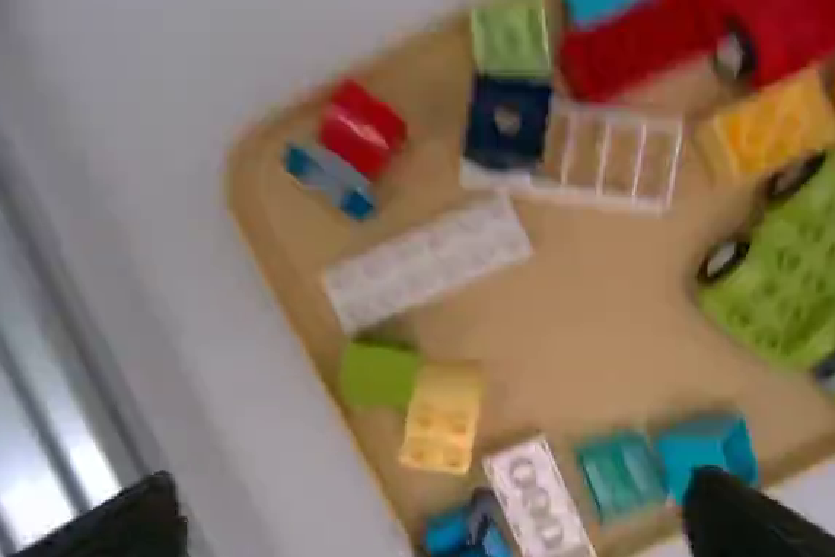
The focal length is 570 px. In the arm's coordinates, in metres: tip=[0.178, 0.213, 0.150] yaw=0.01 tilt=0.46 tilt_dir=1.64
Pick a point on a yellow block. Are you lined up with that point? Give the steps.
Yellow block: pixel (443, 411)
Going straight down, the gripper lands at: (445, 363)
Gap right in the image ≈ -0.001 m
Gap up in the image ≈ -0.021 m
Image right, in the arm's axes = (cos(yaw), sin(yaw)) = (cos(0.01), sin(0.01)) = (1.000, 0.010)
Image up, in the arm's axes = (-sin(yaw), cos(yaw)) = (-0.010, 1.000)
Move = gap right × image right + gap up × image up = -0.001 × (1.000, 0.010) + (-0.021) × (-0.010, 1.000) = (-0.001, -0.021) m
New position = tip + move = (0.178, 0.213) + (-0.001, -0.021) = (0.177, 0.192) m
Distance to move = √((-0.001)² + (-0.021)²) = 0.021 m
Lined up (within 0.02 m)? 0.021 ≥ 0.02, so no
